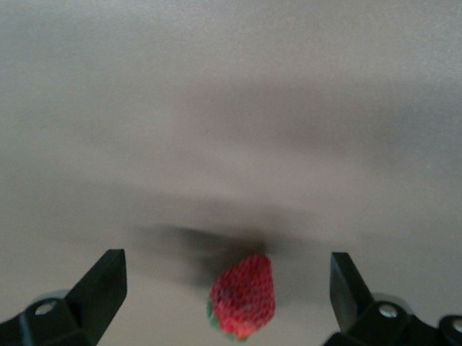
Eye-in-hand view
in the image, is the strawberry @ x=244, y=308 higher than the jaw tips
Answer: no
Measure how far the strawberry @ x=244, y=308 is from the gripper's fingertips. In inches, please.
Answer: ~0.9 inches
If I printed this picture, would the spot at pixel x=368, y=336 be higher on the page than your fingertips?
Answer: no
